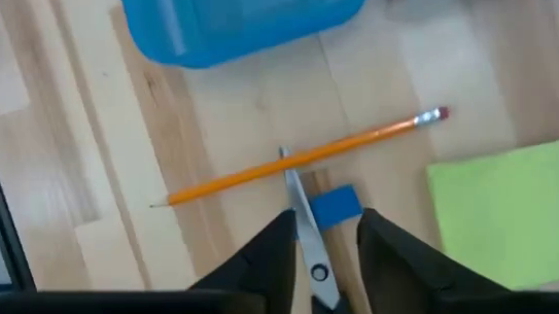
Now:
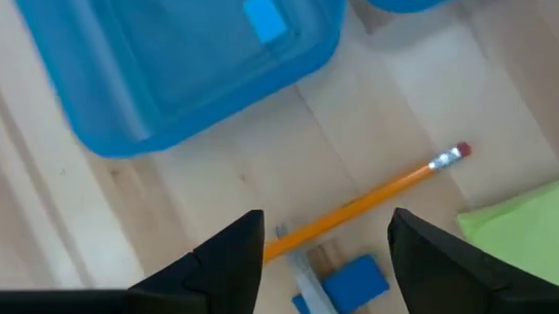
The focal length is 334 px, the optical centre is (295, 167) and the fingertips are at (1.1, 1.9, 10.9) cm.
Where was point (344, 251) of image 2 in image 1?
[331, 179]
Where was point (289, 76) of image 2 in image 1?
[316, 26]
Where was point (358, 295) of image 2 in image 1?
[335, 216]
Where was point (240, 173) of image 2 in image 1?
[257, 102]
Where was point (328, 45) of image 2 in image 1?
[354, 6]
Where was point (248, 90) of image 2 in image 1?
[281, 29]
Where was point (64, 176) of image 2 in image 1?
[104, 78]
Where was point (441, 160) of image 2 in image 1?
[423, 118]
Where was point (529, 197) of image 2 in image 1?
[485, 159]
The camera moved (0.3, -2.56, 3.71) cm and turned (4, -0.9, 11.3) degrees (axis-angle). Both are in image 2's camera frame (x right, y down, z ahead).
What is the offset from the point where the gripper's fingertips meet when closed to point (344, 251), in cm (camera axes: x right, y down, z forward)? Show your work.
Same point in image 1: (331, 179)
Lens distortion: small
Without the rotation = (331, 179) rotated by (-4, 0.9, -11.3) degrees = (340, 194)
Parallax in y = 194 - 251 = -57 px
Pixels from centre = 194 - 167 = 27 px
Depth = (focal length * move down - pixels from centre * move ahead) / parallax = (334 * (-2.56) - 27 * 3.71) / (-57) = (-855.04 - 100.17) / (-57) = -955.21 / (-57) = 16.8 cm
Right of the camera = (x - centre x) * depth / focal length = (344 - 295) * 16.8 / 334 = 2.5 cm
Down from the camera = (y - centre y) * depth / focal length = (251 - 167) * 16.8 / 334 = 4.2 cm
From the fingertips = (right, down, depth) - fingertips = (2.5, 4.2, 16.8) - (1.1, 1.9, 10.9) = (1.4, 2.3, 5.9) cm
Between the fingers? no
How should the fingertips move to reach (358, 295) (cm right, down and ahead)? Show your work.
Same point in image 1: (335, 216)
Lens distortion: small
Without the rotation = (335, 216) rotated by (-4, 0.9, -11.3) degrees = (352, 231)
Parallax in y = 231 - 295 = -64 px
Pixels from centre = 231 - 167 = 64 px
Depth = (focal length * move down - pixels from centre * move ahead) / parallax = (334 * (-2.56) - 64 * 3.71) / (-64) = (-855.04 - 237.44) / (-64) = -1092.48 / (-64) = 17.1 cm
Right of the camera = (x - centre x) * depth / focal length = (358 - 295) * 17.1 / 334 = 3.2 cm
Down from the camera = (y - centre y) * depth / focal length = (295 - 167) * 17.1 / 334 = 6.6 cm
From the fingertips = (right, down, depth) - fingertips = (3.2, 6.6, 17.1) - (1.1, 1.9, 10.9) = (2.1, 4.7, 6.2) cm
Between the fingers? no
